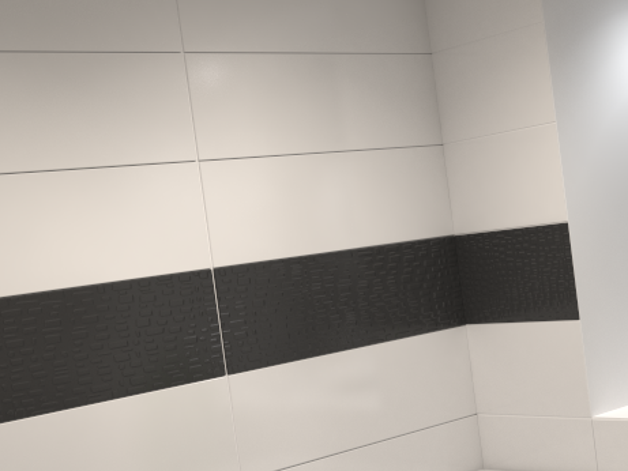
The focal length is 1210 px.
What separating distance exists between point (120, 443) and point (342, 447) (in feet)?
2.29

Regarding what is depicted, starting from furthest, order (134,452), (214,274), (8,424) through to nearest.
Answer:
(214,274) → (134,452) → (8,424)

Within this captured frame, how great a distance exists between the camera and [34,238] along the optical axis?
286cm

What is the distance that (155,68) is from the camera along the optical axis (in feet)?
10.2

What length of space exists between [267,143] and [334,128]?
0.24m

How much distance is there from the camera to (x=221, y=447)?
3.12m

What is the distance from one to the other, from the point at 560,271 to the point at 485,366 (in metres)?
0.44

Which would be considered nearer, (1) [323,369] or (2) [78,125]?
(2) [78,125]

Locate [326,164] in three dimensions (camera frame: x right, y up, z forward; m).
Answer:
(0.04, 0.20, 3.41)

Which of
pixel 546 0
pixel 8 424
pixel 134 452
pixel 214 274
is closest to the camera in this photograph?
pixel 8 424

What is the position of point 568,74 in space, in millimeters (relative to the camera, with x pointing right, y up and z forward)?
(722, 457, 3406)

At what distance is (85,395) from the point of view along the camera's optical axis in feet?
9.50

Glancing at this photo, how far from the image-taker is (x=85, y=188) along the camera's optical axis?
2946 millimetres

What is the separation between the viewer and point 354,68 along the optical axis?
351 cm

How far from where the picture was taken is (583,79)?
3.45 meters

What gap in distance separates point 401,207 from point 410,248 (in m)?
0.13

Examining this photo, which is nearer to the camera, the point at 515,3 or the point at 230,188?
the point at 230,188

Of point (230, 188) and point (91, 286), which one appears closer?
point (91, 286)

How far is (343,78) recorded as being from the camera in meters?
3.48

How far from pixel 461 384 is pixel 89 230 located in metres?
1.32

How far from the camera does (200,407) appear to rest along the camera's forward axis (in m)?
3.09

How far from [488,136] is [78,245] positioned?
4.22 ft

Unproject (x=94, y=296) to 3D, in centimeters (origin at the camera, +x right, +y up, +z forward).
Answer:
(-52, -15, 294)
